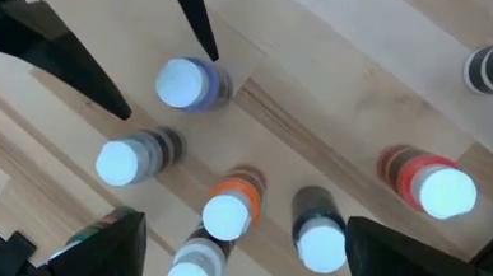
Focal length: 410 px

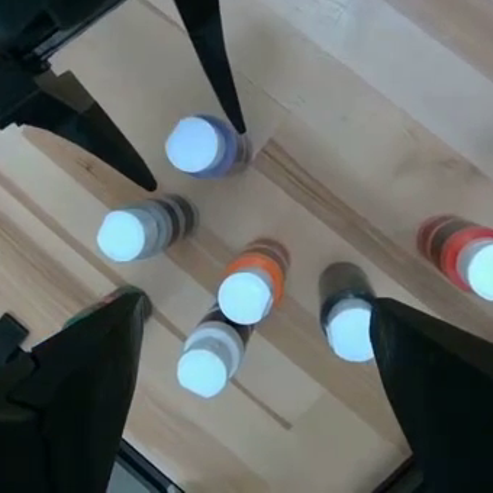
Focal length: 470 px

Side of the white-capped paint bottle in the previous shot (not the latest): left.
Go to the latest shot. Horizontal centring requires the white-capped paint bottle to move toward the right.
